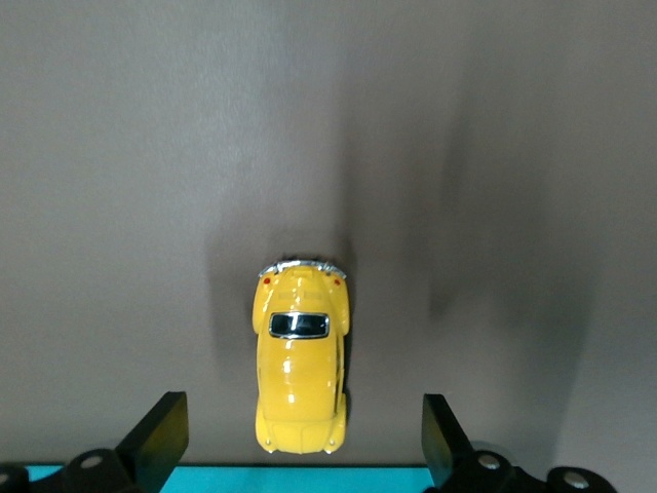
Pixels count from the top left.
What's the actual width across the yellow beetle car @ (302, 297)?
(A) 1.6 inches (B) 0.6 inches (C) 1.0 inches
A
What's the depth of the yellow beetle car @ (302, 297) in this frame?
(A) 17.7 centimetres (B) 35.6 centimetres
A
